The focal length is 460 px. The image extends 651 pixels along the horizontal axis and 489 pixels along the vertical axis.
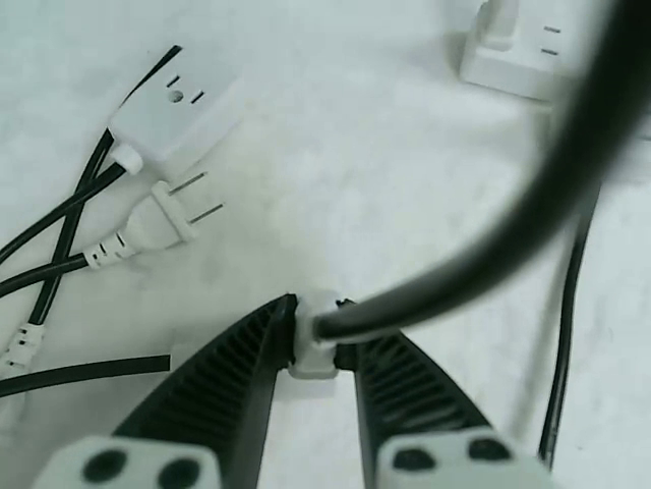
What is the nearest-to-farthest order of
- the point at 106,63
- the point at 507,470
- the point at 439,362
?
the point at 507,470 → the point at 439,362 → the point at 106,63

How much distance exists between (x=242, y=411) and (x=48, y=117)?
0.17m

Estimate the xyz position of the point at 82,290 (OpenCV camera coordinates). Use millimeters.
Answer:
(-89, 20, 175)

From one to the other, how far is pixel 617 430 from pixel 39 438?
8.09 inches

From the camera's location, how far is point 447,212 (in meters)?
0.19

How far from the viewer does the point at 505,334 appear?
0.18 m

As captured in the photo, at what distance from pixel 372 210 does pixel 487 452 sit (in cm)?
12.4

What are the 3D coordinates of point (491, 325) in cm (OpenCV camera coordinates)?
(6.6, 3.4, 17.8)

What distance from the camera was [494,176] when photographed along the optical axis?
0.643 ft

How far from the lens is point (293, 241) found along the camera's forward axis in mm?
185

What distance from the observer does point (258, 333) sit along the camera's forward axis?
0.12 meters

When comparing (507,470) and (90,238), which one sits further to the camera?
(90,238)

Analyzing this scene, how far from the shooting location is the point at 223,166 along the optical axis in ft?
0.64

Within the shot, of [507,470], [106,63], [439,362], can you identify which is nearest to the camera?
[507,470]

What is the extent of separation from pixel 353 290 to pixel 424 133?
0.253 feet

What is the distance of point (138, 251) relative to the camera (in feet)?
0.59

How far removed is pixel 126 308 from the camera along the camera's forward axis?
17.4 cm

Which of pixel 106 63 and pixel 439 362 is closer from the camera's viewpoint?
pixel 439 362

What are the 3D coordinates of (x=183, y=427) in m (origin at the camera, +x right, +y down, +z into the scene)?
(-0.024, 0.034, 0.083)

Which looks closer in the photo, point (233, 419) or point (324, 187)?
point (233, 419)

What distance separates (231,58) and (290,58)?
27 millimetres

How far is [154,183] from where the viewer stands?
18.9 centimetres

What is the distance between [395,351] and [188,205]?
0.11 m
